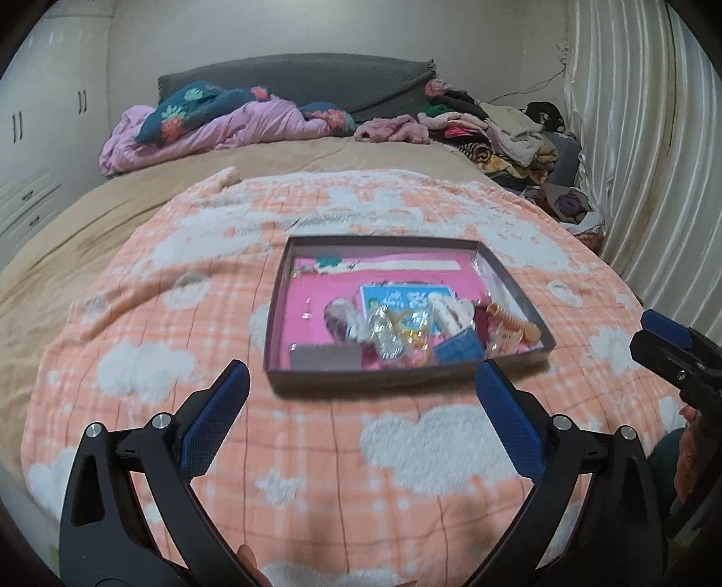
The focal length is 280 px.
Depth-wise, point 475,75 exceeds point 213,313 by 131.8 cm.
In camera coordinates, point 377,114 has a depth of 173.6 cm.
Depth-wise, of point 545,254 and point 220,369, the nearer is point 220,369.
The distance from the camera to point 451,492 comes out to 17.2 cm.
Relative to the camera, point 165,388 sits at a depth of 21.3 cm.
The straight-line distance between point 545,254 and point 165,388 is 66.2 cm.
From point 475,75 to point 451,492 it is 253.1 cm.
